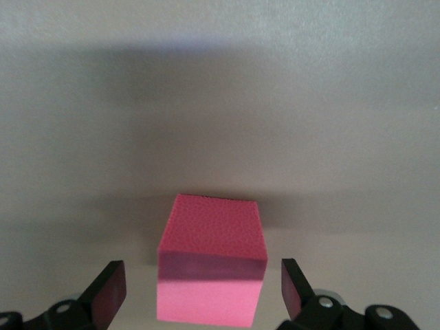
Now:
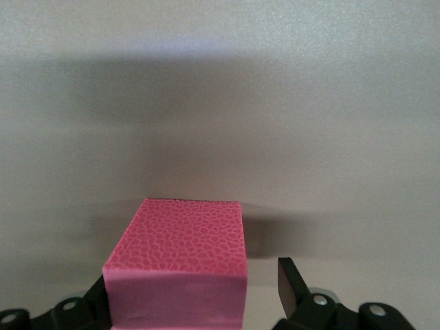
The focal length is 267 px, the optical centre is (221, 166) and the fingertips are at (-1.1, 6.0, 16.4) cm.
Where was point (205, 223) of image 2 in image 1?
[231, 217]
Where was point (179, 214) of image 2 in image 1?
[208, 208]
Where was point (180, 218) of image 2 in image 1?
[210, 212]
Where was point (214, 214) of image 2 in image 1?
[236, 210]
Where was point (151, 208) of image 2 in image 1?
[185, 203]
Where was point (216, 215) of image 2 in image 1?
[238, 211]
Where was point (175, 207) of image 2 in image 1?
[204, 203]
